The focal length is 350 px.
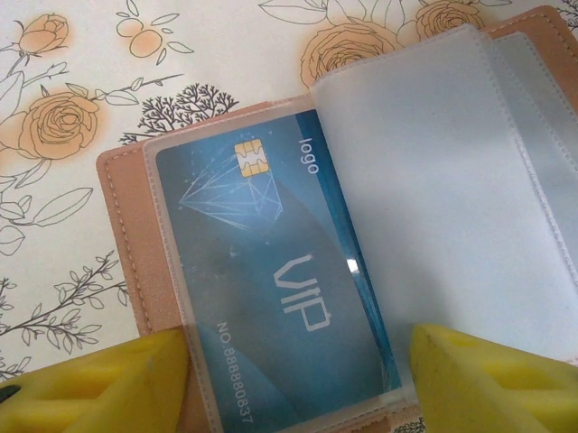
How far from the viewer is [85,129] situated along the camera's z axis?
0.398 feet

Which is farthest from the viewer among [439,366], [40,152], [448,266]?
[40,152]

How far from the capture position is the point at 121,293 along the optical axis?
0.107 metres

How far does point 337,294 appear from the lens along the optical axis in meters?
0.097

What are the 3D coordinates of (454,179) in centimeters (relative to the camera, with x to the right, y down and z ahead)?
(4.7, -1.1, 10.1)

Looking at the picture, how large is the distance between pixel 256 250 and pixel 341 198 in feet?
0.096

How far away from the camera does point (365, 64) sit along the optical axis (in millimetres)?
108

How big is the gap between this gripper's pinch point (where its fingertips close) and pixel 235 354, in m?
0.017

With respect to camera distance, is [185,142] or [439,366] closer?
[439,366]

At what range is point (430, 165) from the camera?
10.1cm

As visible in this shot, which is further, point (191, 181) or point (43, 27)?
point (43, 27)

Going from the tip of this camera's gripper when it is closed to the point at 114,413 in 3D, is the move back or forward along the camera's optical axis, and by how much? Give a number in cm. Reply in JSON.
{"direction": "back", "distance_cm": 3.5}

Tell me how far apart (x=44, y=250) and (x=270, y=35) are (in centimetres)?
10.8

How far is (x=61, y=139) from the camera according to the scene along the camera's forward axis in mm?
120

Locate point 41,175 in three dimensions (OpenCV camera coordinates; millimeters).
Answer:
(-84, -14, 117)

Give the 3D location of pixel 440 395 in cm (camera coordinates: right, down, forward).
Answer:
(3.2, 3.9, 7.6)

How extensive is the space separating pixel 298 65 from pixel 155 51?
2.10 inches

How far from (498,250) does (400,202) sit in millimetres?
30

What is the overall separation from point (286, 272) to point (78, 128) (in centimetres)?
8.9

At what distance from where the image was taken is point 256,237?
4.00 inches

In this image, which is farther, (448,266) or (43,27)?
(43,27)

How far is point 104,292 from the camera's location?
0.350 feet

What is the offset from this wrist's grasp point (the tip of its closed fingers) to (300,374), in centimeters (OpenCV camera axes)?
(0.0, 0.8, -0.1)

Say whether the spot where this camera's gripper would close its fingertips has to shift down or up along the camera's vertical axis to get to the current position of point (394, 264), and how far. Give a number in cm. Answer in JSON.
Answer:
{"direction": "up", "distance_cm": 2.1}

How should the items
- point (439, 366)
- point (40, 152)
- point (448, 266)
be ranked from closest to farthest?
point (439, 366) < point (448, 266) < point (40, 152)

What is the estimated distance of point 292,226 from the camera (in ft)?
0.335

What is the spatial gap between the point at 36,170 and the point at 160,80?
0.052m
